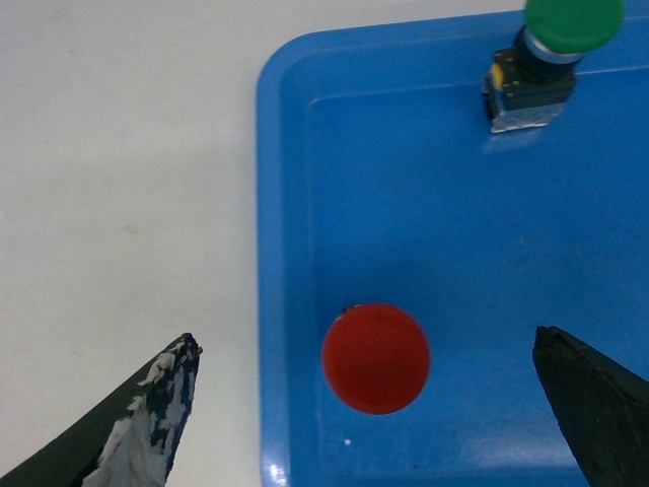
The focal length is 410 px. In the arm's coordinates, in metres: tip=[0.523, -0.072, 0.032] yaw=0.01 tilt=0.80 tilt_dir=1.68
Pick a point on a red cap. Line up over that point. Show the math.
Red cap: pixel (375, 357)
Going straight down, the gripper lands at: (372, 347)
Gap right in the picture ≈ 0.001 m
Gap up in the picture ≈ -0.003 m
Picture right, in the arm's axes = (cos(yaw), sin(yaw)) = (cos(0.01), sin(0.01)) = (1.000, 0.010)
Picture up, in the arm's axes = (-sin(yaw), cos(yaw)) = (-0.010, 1.000)
Move = gap right × picture right + gap up × picture up = 0.001 × (1.000, 0.010) + (-0.003) × (-0.010, 1.000) = (0.001, -0.003) m
Goal = tip + move = (0.523, -0.072) + (0.001, -0.003) = (0.524, -0.075) m
Length of the move = √(0.001² + (-0.003)²) = 0.003 m
Lined up before the move (within 0.02 m)? 0.003 < 0.02, so yes
